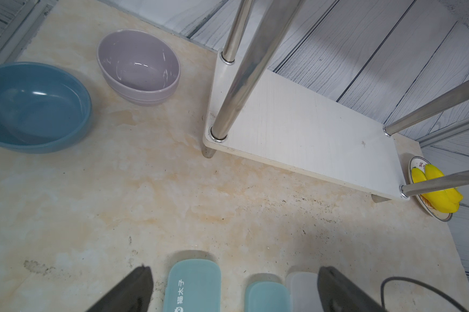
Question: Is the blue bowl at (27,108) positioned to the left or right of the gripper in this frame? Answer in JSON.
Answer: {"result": "left"}

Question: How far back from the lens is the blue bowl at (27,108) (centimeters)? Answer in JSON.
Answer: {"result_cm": 24.1}

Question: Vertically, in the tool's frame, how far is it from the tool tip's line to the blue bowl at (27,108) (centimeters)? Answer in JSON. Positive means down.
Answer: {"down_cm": -4.9}

